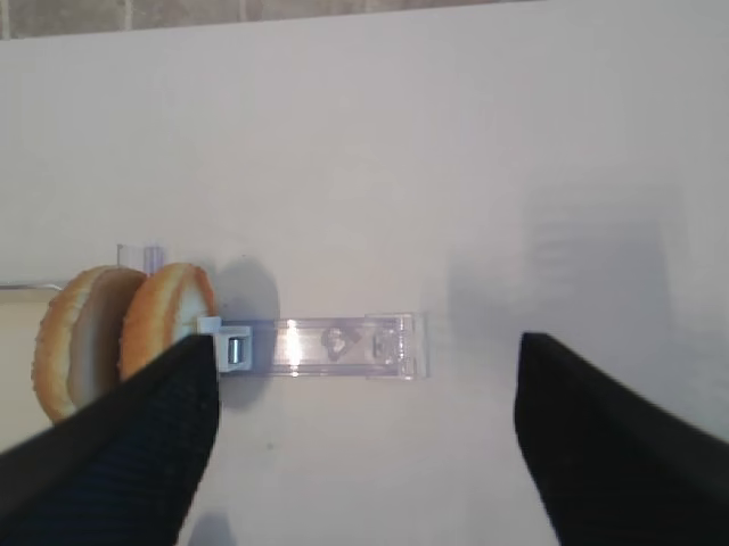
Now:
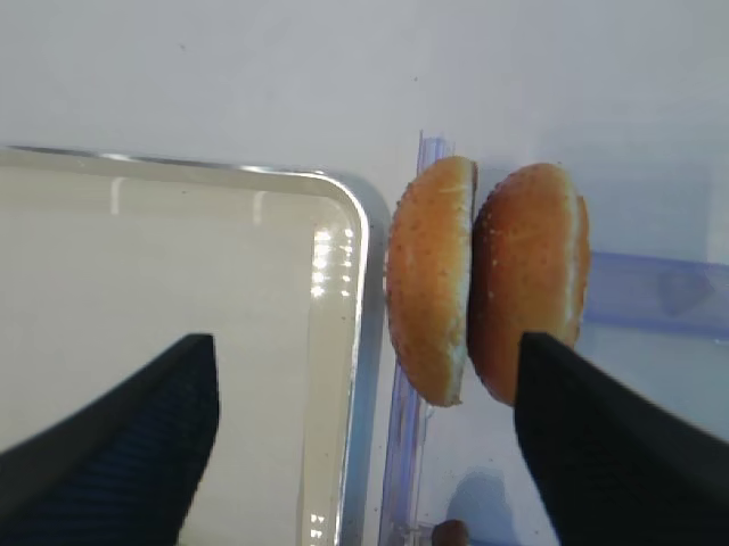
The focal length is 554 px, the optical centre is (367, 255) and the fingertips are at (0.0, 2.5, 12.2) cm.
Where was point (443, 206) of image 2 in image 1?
[61, 306]
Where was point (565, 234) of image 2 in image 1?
[152, 316]
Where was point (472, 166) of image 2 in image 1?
[100, 274]
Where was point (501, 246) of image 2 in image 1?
[122, 328]
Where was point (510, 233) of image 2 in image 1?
[126, 318]
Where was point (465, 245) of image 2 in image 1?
[68, 332]
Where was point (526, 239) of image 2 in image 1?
[132, 321]
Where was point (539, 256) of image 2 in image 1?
[133, 333]
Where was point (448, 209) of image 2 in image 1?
[62, 308]
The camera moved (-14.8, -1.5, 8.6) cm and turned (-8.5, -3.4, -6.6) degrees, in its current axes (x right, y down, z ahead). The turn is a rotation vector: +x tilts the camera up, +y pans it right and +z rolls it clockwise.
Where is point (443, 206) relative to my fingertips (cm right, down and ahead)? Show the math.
In image 1: (61, 306)
Lens distortion: small
Corrected for the turn = (61, 306) rotated by (8.5, 3.4, 6.6) degrees = (103, 191)
Shift in x = 103 - 443 = -340 px
Pixels from centre = 103 - 367 = -264 px
Depth = (focal length * move right - pixels from centre * move ahead) / shift = (554 * (-14.8) - (-264) * 8.6) / (-340) = (-8199.2 - (-2270.4)) / (-340) = -5928.8 / (-340) = 17.4 cm
Right of the camera = (x - centre x) * depth / focal length = (443 - 367) * 17.4 / 554 = 2.4 cm
Down from the camera = (y - centre y) * depth / focal length = (206 - 255) * 17.4 / 554 = -1.5 cm
Offset = (right, down, depth) - fingertips = (2.4, -1.5, 17.4) - (0.0, 2.5, 12.2) = (2.4, -4.0, 5.2) cm
Would the fingertips close on that exact spot? no
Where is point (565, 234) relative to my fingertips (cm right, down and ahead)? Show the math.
In image 1: (152, 316)
Lens distortion: small
Corrected for the turn = (152, 316) rotated by (8.5, 3.4, 6.6) degrees = (189, 211)
Shift in x = 189 - 565 = -376 px
Pixels from centre = 189 - 367 = -178 px
Depth = (focal length * move right - pixels from centre * move ahead) / shift = (554 * (-14.8) - (-178) * 8.6) / (-376) = (-8199.2 - (-1530.8)) / (-376) = -6668.4 / (-376) = 17.7 cm
Right of the camera = (x - centre x) * depth / focal length = (565 - 367) * 17.7 / 554 = 6.3 cm
Down from the camera = (y - centre y) * depth / focal length = (234 - 255) * 17.7 / 554 = -0.7 cm
Offset = (right, down, depth) - fingertips = (6.3, -0.7, 17.7) - (0.0, 2.5, 12.2) = (6.3, -3.2, 5.5) cm
Would the fingertips close on that exact spot? no
